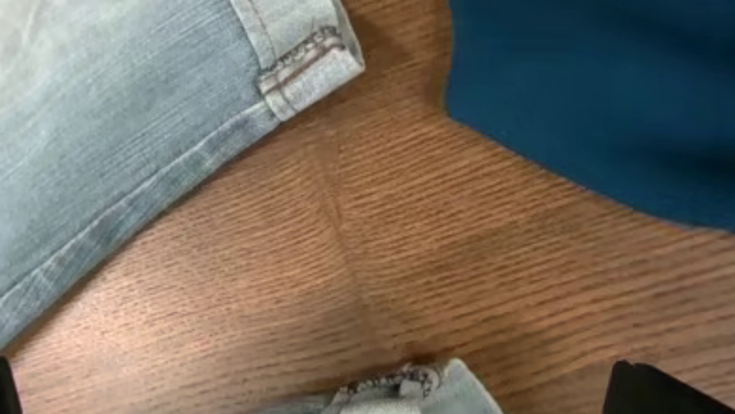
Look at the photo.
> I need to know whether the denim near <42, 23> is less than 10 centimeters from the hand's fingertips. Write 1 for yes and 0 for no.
0
